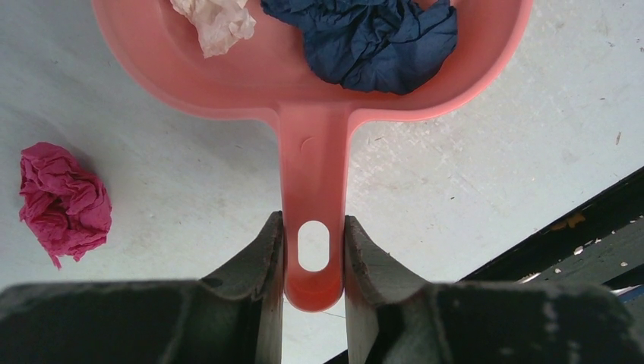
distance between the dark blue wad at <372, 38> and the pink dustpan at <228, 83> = 0.061 meters
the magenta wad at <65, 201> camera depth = 0.157 meters
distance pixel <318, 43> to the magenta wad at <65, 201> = 0.142 meters
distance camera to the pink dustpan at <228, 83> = 0.136 meters
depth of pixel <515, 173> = 0.169 meters
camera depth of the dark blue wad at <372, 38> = 0.119 meters
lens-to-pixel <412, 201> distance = 0.178 meters
